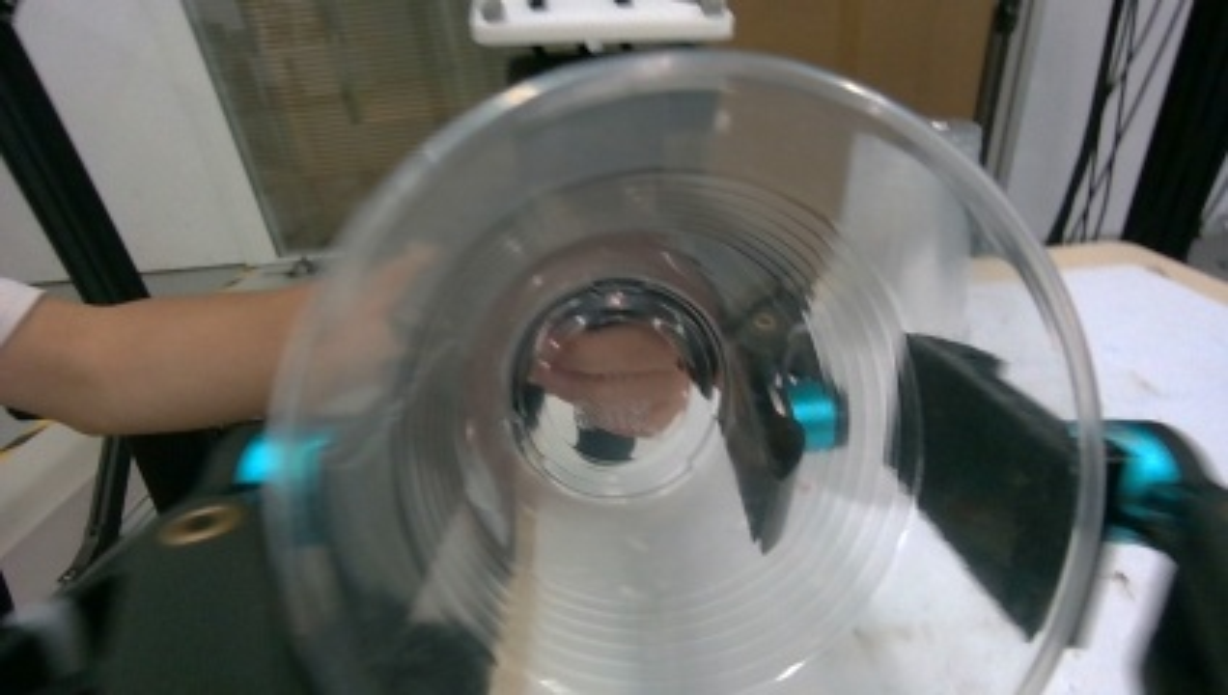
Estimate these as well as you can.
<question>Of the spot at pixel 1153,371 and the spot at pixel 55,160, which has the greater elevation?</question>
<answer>It's the spot at pixel 55,160.</answer>
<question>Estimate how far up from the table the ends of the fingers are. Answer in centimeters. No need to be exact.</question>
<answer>The tips are 17 centimetres up.</answer>
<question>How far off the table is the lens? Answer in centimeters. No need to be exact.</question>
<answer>It's 24 centimetres up.</answer>
